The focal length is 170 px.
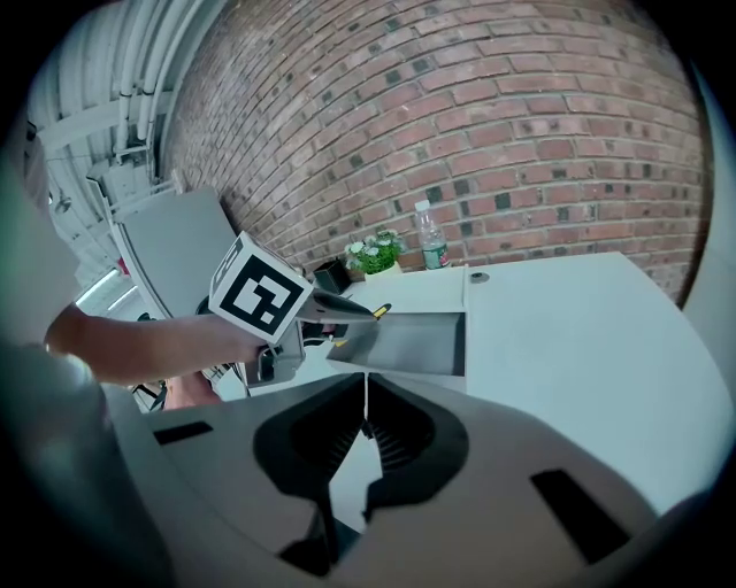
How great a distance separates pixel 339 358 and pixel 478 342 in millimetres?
264

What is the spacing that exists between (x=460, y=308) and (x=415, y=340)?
0.111m

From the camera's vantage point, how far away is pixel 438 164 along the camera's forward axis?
0.383m

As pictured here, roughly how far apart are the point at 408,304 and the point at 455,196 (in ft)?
1.105

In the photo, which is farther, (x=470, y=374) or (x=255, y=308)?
(x=470, y=374)

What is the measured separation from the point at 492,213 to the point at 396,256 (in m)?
0.312

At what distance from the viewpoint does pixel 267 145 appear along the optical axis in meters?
0.512

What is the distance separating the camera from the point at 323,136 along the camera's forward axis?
43.7 cm

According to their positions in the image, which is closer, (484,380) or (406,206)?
(484,380)

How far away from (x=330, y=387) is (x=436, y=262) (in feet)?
1.289

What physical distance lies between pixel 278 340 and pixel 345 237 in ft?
1.782

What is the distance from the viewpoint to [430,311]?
11.39 inches

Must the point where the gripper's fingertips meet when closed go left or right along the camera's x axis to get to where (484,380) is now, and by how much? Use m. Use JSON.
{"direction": "right", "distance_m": 0.177}

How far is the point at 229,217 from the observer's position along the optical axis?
2.810 ft

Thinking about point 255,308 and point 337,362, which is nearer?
point 255,308

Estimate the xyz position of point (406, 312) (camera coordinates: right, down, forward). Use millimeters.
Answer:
(73, 45, 341)

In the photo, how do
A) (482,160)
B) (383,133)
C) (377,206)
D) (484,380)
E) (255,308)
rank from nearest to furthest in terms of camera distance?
(255,308) → (484,380) → (482,160) → (383,133) → (377,206)

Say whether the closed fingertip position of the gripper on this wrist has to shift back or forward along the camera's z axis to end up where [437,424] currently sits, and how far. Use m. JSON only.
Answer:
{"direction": "back", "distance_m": 0.058}

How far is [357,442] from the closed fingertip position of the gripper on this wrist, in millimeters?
195

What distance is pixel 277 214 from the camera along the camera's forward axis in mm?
696

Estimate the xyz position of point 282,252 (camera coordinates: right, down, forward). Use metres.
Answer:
(-0.447, -0.197, 0.823)

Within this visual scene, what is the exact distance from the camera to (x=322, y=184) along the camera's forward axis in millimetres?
540

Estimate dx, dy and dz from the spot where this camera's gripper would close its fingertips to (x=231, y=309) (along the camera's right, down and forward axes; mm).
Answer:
(-104, -38, 11)

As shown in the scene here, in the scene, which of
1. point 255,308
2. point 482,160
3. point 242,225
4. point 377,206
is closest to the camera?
point 255,308

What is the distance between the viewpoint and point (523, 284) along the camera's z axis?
33.2cm

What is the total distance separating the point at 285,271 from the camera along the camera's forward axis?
133 mm

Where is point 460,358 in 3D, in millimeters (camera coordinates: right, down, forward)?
(147, 111, 252)
